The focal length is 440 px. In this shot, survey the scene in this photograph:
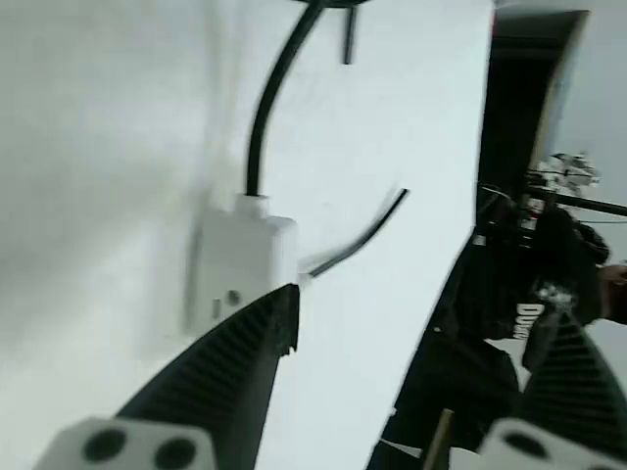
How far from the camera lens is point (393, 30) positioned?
27.8 centimetres

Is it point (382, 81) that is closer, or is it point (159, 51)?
point (159, 51)

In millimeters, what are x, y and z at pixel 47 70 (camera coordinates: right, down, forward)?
(-57, -35, 98)

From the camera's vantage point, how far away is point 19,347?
107mm

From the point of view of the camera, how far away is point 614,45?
4.414 ft

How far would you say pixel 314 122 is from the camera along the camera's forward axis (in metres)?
0.22

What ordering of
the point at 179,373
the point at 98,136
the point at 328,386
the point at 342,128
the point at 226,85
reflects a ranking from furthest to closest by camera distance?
the point at 328,386 > the point at 342,128 > the point at 226,85 > the point at 98,136 > the point at 179,373

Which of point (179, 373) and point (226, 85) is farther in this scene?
point (226, 85)

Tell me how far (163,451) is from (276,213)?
138 mm

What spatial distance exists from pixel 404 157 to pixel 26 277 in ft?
0.99

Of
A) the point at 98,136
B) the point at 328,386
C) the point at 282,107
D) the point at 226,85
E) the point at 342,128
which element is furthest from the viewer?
the point at 328,386

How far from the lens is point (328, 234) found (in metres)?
0.26

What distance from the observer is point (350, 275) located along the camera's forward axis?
31.2 centimetres

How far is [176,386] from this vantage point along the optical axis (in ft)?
0.29

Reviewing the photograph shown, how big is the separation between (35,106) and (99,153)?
0.02 meters

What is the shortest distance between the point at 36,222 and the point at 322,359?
0.23 metres

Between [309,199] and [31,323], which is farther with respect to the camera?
[309,199]

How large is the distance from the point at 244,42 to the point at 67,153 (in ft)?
0.25

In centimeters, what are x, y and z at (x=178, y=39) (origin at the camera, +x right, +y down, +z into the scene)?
(-3.7, -5.4, 12.9)

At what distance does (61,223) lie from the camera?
10.9 centimetres

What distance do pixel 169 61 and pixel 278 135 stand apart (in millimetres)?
67

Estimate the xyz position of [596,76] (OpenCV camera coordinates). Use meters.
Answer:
(0.894, -0.471, 1.382)

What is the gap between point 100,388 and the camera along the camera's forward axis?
0.436ft
